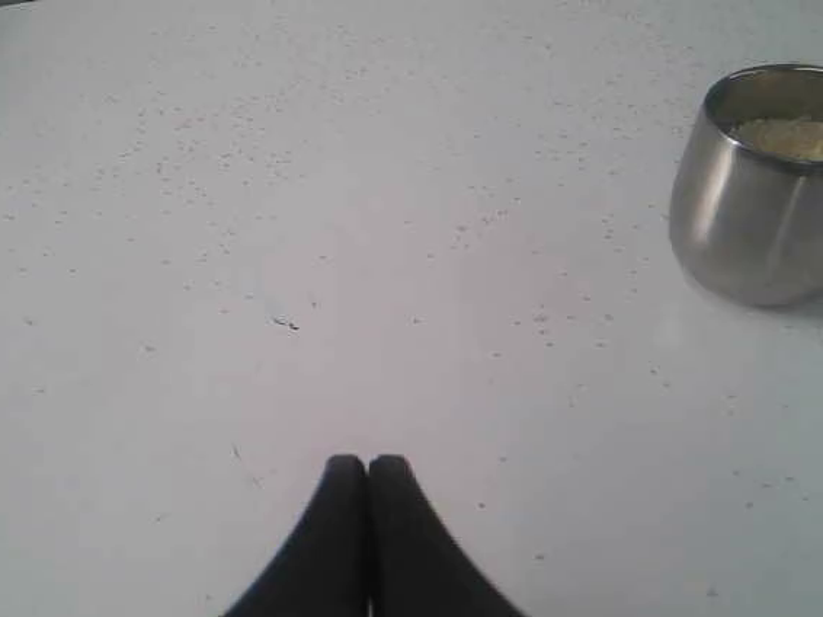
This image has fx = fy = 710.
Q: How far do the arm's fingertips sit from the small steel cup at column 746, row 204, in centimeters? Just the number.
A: 20.9
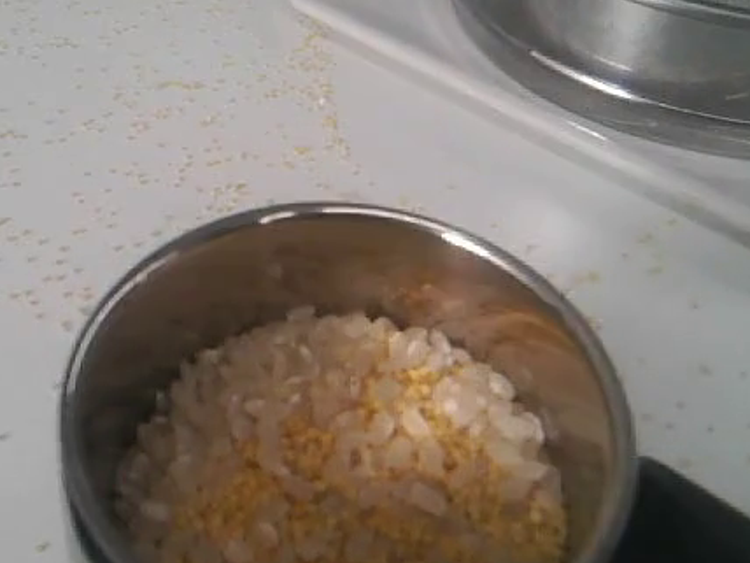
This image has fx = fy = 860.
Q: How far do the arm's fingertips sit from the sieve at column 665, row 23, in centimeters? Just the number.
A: 18.3
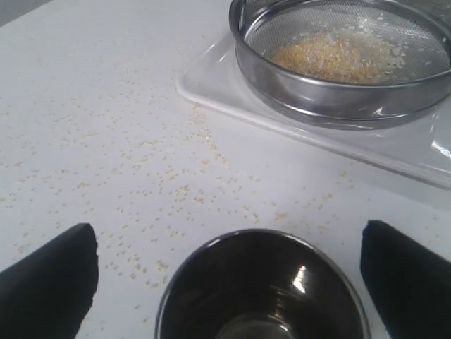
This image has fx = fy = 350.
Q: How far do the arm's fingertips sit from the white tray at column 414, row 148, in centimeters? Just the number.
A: 19.3
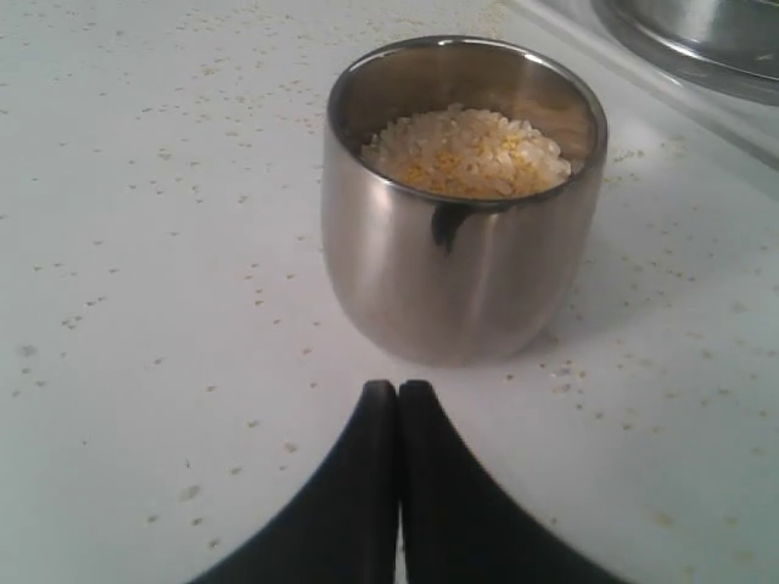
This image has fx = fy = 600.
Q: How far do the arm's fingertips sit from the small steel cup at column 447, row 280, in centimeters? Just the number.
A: 4.2
